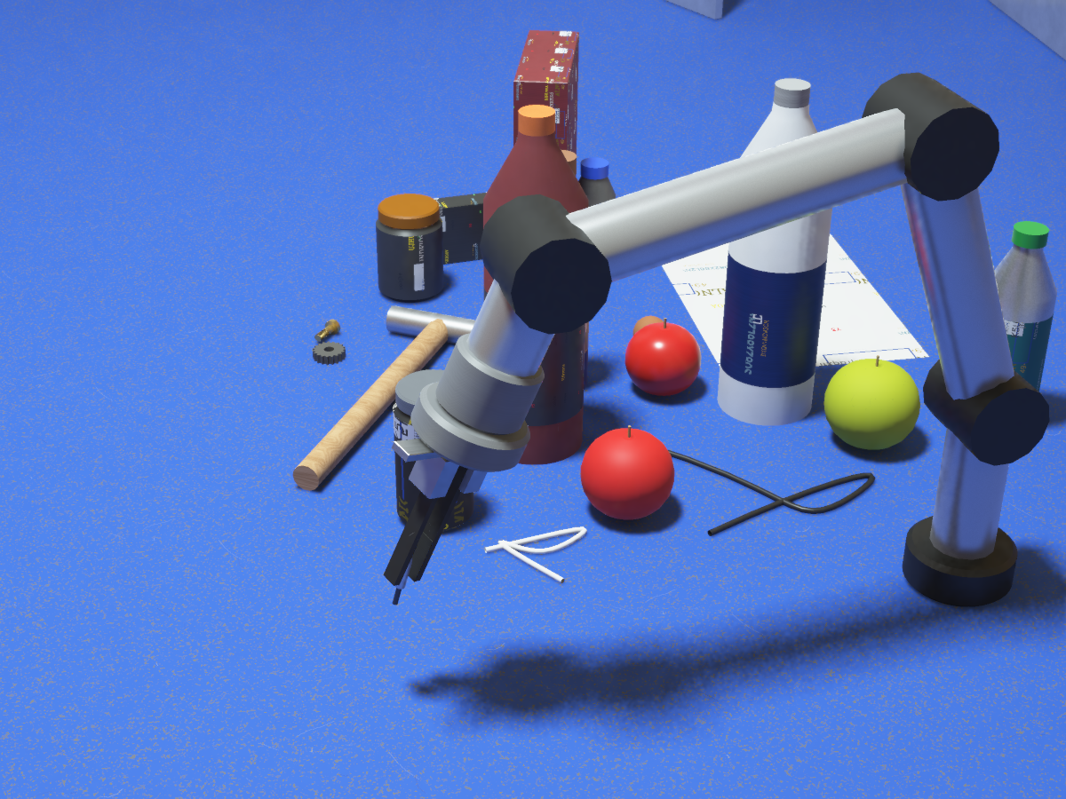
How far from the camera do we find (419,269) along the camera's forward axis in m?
1.717

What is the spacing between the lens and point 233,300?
5.716 feet

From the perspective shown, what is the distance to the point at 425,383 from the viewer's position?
134.2 centimetres

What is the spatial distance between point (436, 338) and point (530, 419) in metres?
0.219

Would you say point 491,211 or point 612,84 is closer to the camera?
point 491,211

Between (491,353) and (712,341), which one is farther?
(712,341)

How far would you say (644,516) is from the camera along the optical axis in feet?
4.526

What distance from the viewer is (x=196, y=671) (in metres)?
1.219

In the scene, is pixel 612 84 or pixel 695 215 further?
pixel 612 84

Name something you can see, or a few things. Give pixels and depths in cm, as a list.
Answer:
- hammer (382,389): 153.3 cm

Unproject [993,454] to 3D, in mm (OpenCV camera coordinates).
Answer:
(339, 41, 1227)

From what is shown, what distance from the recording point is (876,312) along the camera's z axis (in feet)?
5.678

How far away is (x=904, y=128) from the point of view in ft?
3.569

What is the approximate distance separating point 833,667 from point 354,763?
0.360 meters

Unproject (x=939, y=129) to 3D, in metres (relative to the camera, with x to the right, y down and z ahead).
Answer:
(0.262, -0.174, 1.075)

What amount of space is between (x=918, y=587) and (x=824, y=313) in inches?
19.03

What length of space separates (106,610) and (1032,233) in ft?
2.741

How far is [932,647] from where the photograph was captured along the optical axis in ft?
4.102
